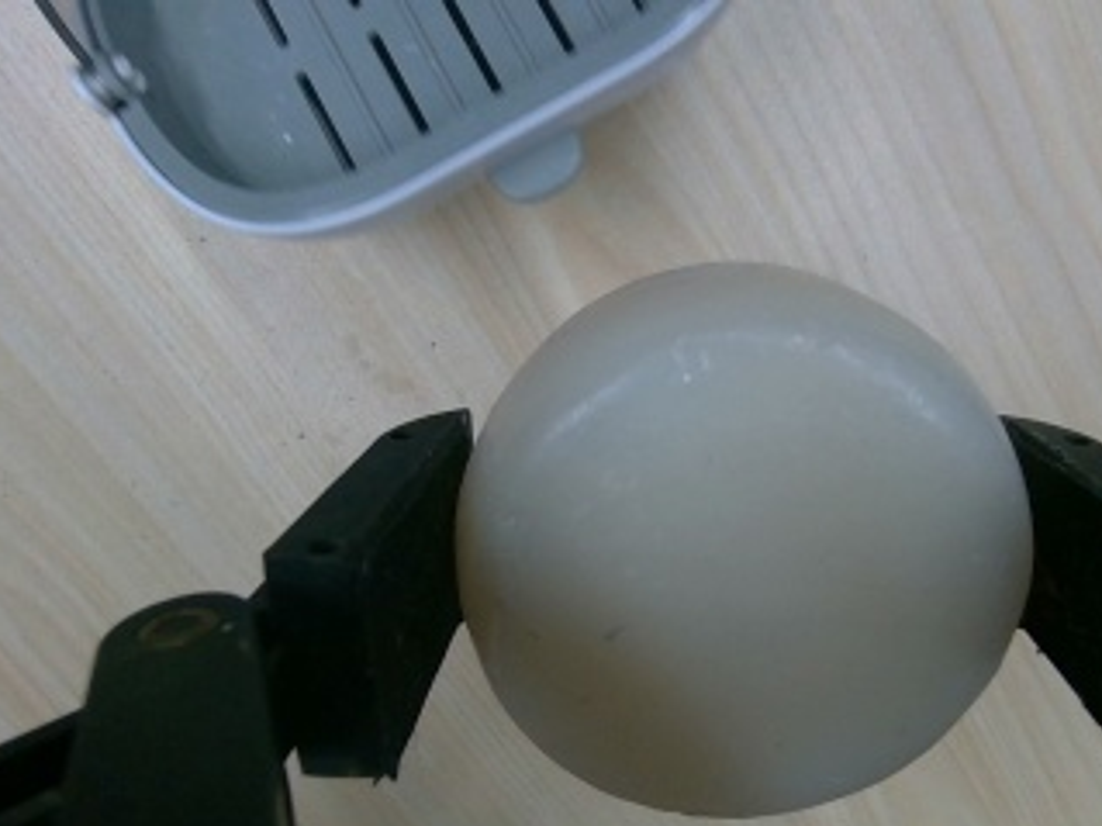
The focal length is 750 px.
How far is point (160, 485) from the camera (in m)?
0.20
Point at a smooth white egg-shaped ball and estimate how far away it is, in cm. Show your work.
Pixel: (744, 530)
Edges: (538, 743), (934, 347)
Span in the image = sqrt((934 - 538)^2 + (743 - 347)^2) = 560 px
Actual span ≈ 6.2 cm
Distance = focal length * actual span / span in the image = 750 * 6.2 / 560 = 8.3 cm
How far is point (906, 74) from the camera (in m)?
0.20
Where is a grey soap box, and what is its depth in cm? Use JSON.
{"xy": [319, 74], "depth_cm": 15.0}
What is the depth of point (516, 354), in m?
0.20
